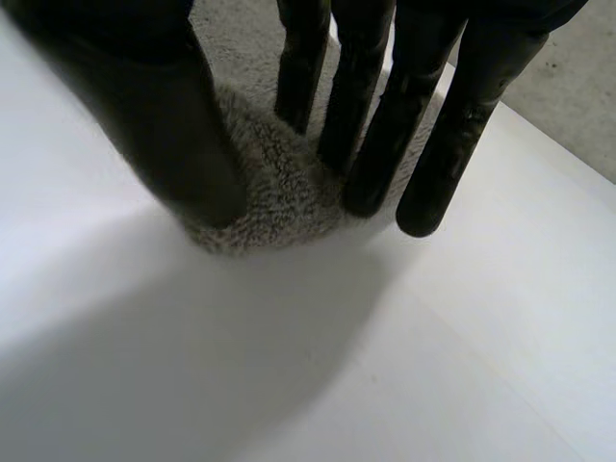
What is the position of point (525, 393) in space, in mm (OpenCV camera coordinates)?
(100, 75, 171)

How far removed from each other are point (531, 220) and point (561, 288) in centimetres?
7.6

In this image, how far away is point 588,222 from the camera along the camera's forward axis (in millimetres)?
370

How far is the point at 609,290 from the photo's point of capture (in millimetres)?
277

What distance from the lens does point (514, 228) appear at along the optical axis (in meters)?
0.281

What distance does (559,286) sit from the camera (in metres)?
0.247

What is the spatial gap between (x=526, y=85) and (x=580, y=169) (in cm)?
15.6

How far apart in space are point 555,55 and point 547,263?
438 mm

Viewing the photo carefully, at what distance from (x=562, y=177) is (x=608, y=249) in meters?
0.140

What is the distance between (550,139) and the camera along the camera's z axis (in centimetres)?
56.7

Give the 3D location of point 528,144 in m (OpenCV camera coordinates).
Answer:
(0.290, -0.107, 0.486)

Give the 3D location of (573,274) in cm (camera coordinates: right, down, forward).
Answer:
(19.1, 3.3, 26.8)

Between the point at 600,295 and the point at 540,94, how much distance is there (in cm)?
42.3

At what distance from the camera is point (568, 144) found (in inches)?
22.40

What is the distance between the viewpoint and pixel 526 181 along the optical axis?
0.373 metres

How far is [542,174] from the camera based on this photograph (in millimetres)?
415

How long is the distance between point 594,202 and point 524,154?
9.5 cm

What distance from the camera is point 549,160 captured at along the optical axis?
1.559 feet
